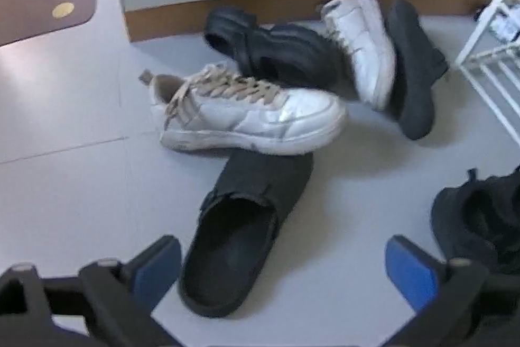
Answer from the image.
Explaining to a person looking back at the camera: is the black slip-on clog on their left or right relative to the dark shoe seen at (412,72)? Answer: right
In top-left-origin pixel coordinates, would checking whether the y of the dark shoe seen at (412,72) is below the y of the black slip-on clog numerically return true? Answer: yes
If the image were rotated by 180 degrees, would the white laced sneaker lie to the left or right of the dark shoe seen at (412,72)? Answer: right
